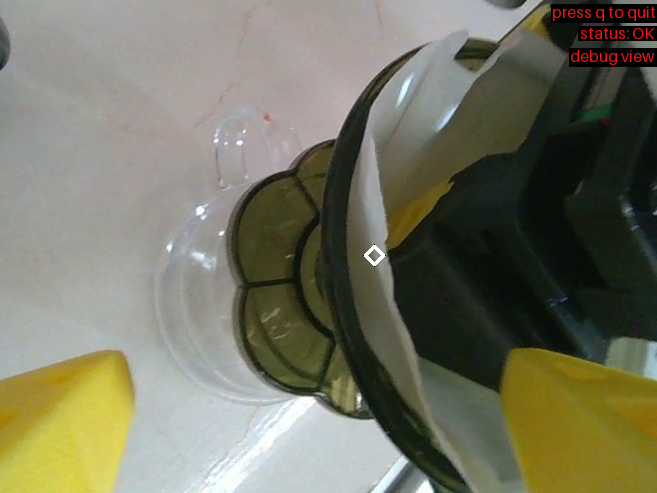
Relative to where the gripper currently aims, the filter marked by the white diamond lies 0.010 metres to the right and 0.022 metres up.
